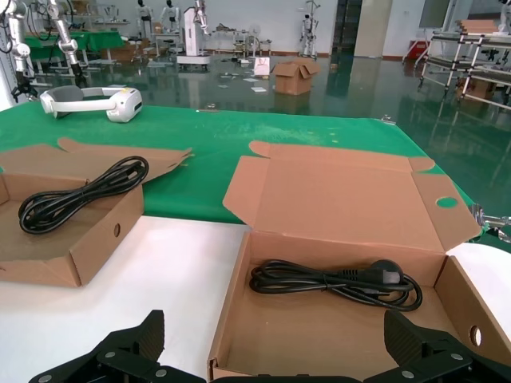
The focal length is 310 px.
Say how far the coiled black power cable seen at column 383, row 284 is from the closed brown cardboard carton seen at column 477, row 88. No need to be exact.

451 cm.

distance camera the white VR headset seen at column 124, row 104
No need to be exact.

83 cm.

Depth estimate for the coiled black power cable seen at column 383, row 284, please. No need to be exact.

35 cm.

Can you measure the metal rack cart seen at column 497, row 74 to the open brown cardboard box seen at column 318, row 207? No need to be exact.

431 cm.

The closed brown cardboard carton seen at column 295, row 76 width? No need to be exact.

46 cm.

